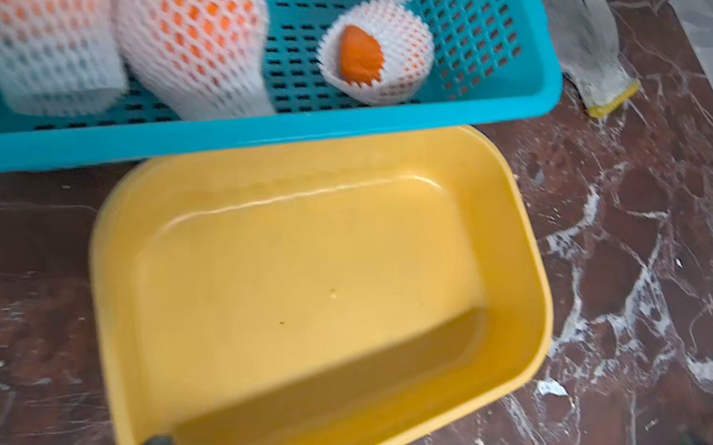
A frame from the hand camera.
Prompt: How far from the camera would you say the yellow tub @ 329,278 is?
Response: 332 mm.

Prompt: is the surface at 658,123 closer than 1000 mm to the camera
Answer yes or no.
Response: Yes.

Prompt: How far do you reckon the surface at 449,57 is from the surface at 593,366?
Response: 264 mm.

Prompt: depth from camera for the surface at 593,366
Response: 388 mm.

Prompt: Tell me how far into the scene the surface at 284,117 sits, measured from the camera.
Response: 235 mm.

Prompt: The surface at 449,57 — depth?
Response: 378 mm.

